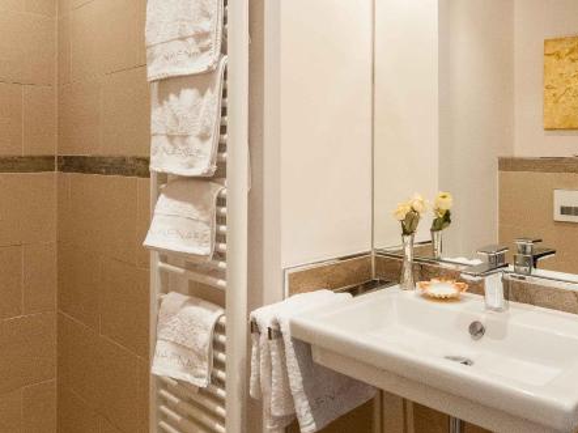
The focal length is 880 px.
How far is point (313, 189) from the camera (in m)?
2.092
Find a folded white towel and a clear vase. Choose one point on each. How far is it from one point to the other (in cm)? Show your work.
Folded white towel: pixel (315, 378), depth ≈ 192.6 cm
Clear vase: pixel (407, 263), depth ≈ 211.2 cm
Offset across the image ≈ 32.6 cm
Depth offset = 211.2 - 192.6 = 18.6 cm
Total distance = sqrt(offset across the image^2 + depth offset^2) = sqrt(32.6^2 + 18.6^2) = 37.5 cm
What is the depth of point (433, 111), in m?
2.220
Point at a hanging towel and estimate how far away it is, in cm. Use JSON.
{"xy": [266, 368], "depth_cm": 190.3}
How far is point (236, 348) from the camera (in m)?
1.976
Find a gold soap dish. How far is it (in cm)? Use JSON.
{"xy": [441, 289], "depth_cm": 200.4}
